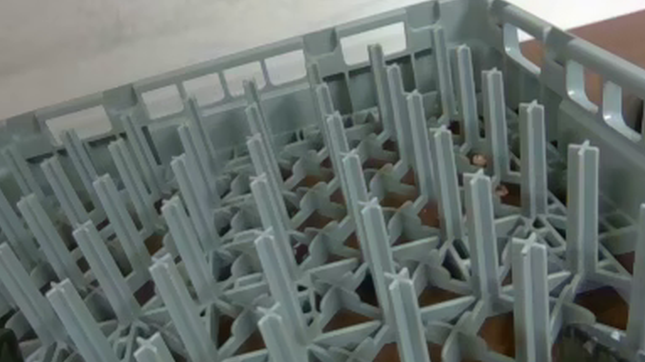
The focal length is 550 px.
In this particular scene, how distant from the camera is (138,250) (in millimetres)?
394

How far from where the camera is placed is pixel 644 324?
252mm

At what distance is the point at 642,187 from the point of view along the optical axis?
0.31m

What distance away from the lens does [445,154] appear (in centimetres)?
32.0

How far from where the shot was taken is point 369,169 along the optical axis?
0.45 m

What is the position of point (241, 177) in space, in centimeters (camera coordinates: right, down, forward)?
(-7.0, -0.3, 46.9)

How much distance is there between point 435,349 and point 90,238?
213 millimetres

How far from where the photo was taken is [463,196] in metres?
0.40

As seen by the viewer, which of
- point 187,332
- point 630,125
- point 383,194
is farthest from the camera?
point 383,194

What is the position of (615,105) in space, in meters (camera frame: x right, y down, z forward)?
(0.172, -0.045, 0.328)

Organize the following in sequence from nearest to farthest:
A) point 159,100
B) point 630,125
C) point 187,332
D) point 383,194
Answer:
point 187,332
point 630,125
point 383,194
point 159,100

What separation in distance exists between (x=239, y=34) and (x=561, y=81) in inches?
13.50

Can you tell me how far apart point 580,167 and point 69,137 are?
1.300 ft

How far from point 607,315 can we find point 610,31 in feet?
1.37

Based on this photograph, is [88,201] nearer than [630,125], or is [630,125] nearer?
[630,125]

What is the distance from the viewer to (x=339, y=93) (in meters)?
0.52

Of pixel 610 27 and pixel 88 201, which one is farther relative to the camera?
pixel 610 27

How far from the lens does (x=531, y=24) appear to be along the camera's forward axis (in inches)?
15.49

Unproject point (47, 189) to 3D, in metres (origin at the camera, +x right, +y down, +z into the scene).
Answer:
(-0.252, 0.008, 0.488)

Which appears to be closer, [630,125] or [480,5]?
[630,125]

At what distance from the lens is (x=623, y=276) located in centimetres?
29.7

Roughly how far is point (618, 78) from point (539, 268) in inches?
5.65

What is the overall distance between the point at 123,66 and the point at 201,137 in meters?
0.16
